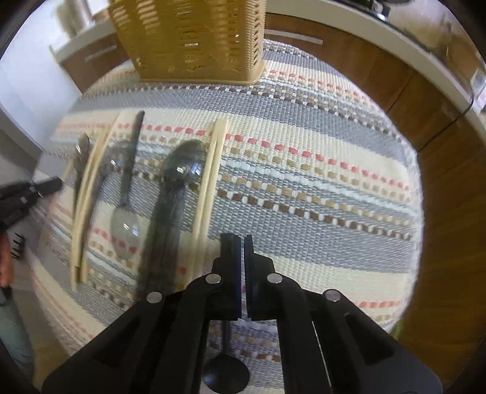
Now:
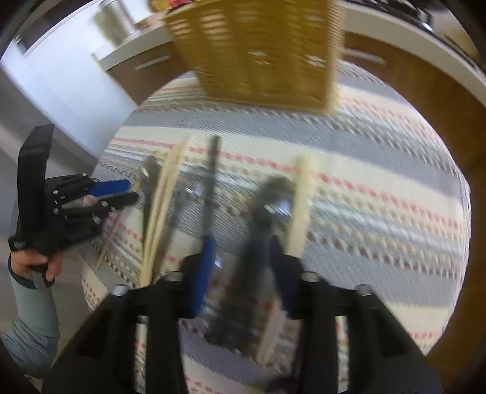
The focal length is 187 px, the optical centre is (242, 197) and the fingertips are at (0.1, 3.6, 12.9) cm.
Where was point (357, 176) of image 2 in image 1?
[274, 135]
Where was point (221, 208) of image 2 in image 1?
[139, 174]
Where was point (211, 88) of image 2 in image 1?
[144, 70]
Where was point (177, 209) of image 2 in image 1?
[102, 181]
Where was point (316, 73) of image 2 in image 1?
[237, 47]
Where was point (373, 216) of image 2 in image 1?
[293, 173]
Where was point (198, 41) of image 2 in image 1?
[133, 25]
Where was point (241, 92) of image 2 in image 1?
[169, 71]
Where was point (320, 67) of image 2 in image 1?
[241, 41]
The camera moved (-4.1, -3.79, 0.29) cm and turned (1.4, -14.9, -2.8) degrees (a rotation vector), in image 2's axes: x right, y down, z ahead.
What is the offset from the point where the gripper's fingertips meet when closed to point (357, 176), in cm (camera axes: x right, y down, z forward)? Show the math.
Same point in image 1: (274, 135)
Lens distortion: noticeable, but triangulation still works here
With the camera's turn undone = (274, 135) rotated by (-1.4, 14.9, 2.8) degrees = (330, 138)
Shift in y = 138 − 176 = -38 px
Pixels from centre = 138 − 197 = -59 px
Depth = (focal length × move down − pixels from centre × move ahead) ÷ shift = (187 × (-3.79) − (-59) × 0.29) ÷ (-38) = (-708.73 − (-17.11)) ÷ (-38) = -691.62 ÷ (-38) = 18.2 cm
Right of the camera ≈ 13.1 cm
Down from the camera ≈ -2.4 cm
Offset = (right, down, depth) − fingertips = (13.1, -2.4, 18.2) − (0.1, 3.6, 12.9) = (13.0, -6.0, 5.3) cm
Between the fingers? no
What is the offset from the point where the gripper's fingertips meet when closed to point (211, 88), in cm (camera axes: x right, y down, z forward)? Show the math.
Same point in image 1: (144, 70)
Lens distortion: too large to triangulate
Estimated depth ≈ 21.3 cm
Right of the camera ≈ -4.1 cm
Down from the camera ≈ -14.3 cm
Offset = (right, down, depth) − fingertips = (-4.1, -14.3, 21.3) − (0.1, 3.6, 12.9) = (-4.2, -17.9, 8.4) cm
Between the fingers? no
